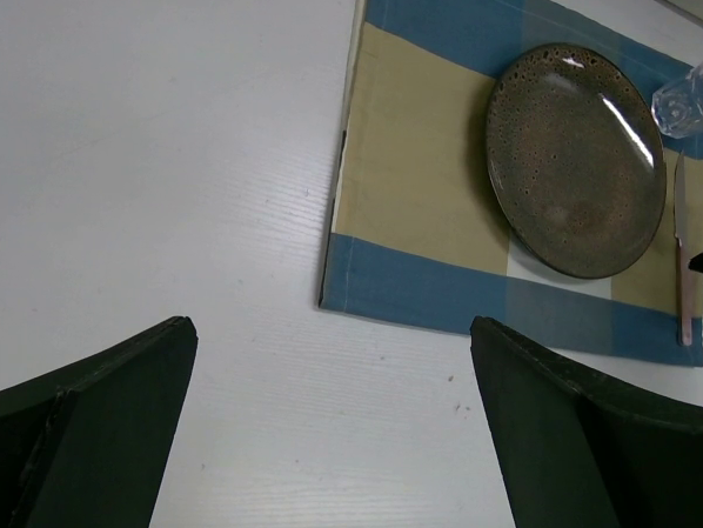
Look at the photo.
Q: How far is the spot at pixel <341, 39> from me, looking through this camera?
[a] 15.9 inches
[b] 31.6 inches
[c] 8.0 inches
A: a
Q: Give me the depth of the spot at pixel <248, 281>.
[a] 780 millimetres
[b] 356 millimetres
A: b
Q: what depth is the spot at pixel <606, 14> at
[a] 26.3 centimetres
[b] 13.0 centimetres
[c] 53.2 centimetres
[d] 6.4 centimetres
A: c
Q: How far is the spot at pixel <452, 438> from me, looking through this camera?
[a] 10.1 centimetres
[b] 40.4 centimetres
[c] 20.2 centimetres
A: b
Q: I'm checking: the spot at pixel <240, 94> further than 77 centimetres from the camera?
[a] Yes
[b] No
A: b
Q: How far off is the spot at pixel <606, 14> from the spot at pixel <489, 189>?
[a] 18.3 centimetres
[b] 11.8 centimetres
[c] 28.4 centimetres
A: c
